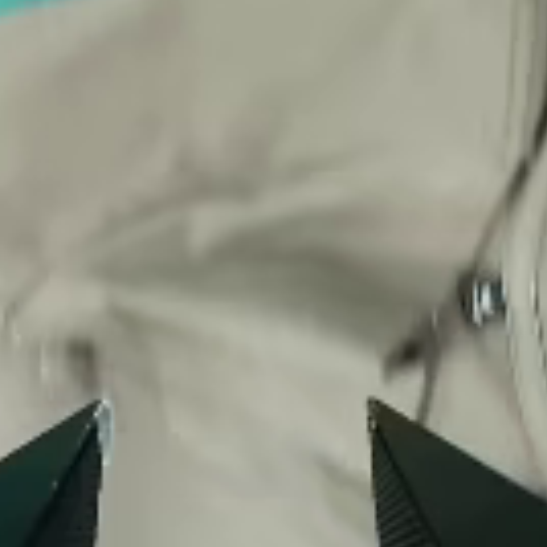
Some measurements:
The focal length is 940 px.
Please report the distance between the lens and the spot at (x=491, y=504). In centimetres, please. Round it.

approximately 12 cm

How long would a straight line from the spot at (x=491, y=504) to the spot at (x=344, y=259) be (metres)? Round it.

approximately 0.22 m

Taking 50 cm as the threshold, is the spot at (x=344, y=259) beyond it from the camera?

no

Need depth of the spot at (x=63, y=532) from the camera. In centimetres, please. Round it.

approximately 14 cm

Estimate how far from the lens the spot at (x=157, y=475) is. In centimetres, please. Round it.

approximately 40 cm

